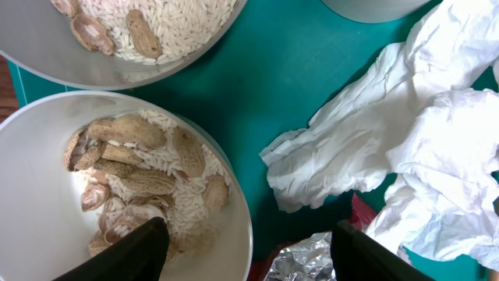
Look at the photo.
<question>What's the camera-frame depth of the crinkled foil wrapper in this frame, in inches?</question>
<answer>approx. 4.9 inches</answer>
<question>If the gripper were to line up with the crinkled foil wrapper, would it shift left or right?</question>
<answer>right</answer>
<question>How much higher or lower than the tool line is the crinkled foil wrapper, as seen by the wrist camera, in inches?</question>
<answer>down: 1.5 inches</answer>
